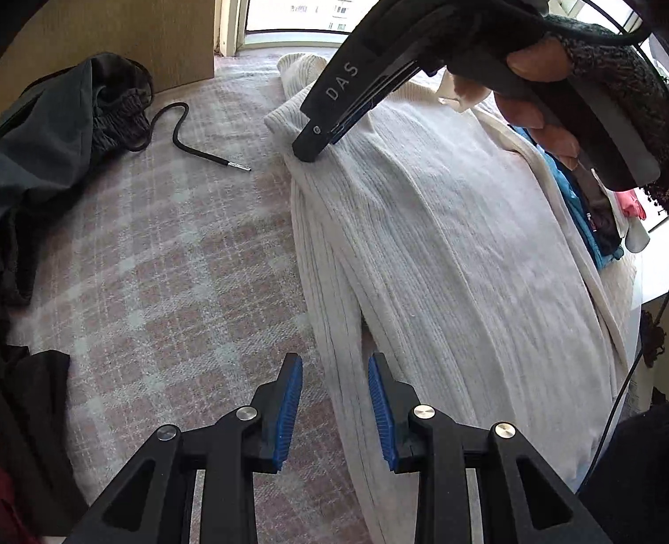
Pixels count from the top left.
Report the depth value at the pink-and-white plaid cover seen at x=162, y=264.
It's about 5.9in away.
Along the viewing direction, how far away is pixel x=133, y=393?
Roughly 4.4in.
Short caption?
Handling a cream garment with grippers
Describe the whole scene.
A cream ribbed garment lies on a pale pink-and-white plaid cover, with dark clothing and a black cord to the left and more clothes piled at the right. A hand holds a black device marked DAS over the garment, its tip touching the fabric. Two black gripper fingers with blue pads reach in from the bottom, and part of a window shows at the top.
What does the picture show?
A hand-held black gripper device is over a cream garment on a plaid cover, while another gripper's blue-padded fingers reach in from below.
